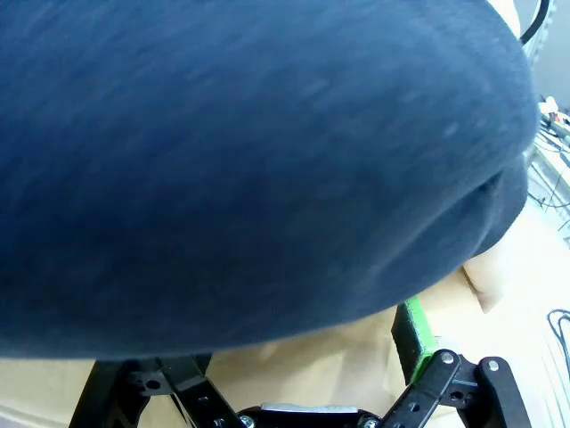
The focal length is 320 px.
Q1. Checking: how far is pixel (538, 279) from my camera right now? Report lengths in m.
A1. Approximately 0.493 m.

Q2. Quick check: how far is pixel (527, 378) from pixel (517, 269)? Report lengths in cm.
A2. roughly 22.7 cm

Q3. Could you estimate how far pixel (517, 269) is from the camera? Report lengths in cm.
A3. Estimated at 50.7 cm.

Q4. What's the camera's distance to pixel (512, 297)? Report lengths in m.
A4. It's 0.461 m away.

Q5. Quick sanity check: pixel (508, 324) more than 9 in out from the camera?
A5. Yep

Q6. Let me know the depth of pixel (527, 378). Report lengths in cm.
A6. 35.1 cm or so.

